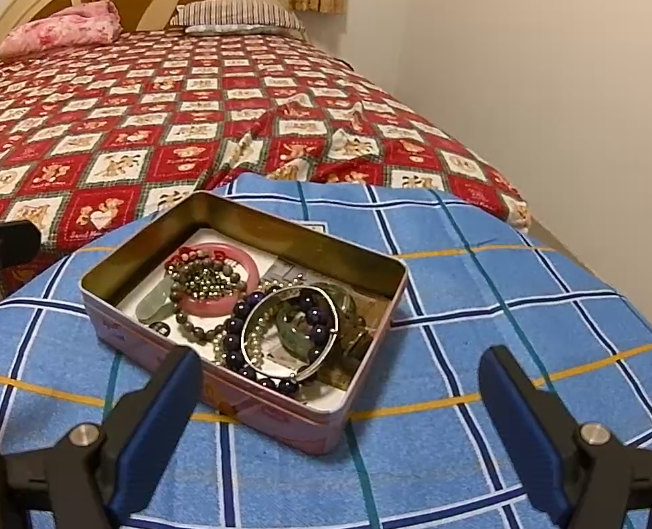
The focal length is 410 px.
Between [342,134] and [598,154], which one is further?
[598,154]

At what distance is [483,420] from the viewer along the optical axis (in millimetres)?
244

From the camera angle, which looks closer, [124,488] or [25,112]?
[124,488]

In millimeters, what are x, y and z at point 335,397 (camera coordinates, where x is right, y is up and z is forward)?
(6, -86, 256)

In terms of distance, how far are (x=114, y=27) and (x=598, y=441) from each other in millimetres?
2132

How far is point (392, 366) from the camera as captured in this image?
28.0cm

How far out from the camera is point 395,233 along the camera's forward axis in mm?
400

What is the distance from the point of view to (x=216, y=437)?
225 millimetres

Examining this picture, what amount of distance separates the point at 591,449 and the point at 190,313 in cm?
27.6

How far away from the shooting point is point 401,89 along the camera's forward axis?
7.553ft

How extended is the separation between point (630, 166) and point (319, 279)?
47.16 inches

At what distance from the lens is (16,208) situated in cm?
39.7

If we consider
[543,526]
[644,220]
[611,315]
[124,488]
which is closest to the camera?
[124,488]

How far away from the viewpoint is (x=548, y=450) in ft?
0.23

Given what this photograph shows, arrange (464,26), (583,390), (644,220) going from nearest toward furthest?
(583,390) → (644,220) → (464,26)

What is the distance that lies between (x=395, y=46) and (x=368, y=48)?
17.9 cm

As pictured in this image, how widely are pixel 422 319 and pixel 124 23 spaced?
2193mm

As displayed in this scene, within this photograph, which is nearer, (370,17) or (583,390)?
(583,390)

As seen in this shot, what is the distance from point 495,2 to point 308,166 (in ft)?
5.03

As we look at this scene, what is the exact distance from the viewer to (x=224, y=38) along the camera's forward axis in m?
1.53

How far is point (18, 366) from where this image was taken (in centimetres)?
22.3

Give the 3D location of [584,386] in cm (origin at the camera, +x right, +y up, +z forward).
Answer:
(19.4, -9.6, 25.7)

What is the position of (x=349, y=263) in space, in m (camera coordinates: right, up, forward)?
(0.018, 0.000, 0.326)
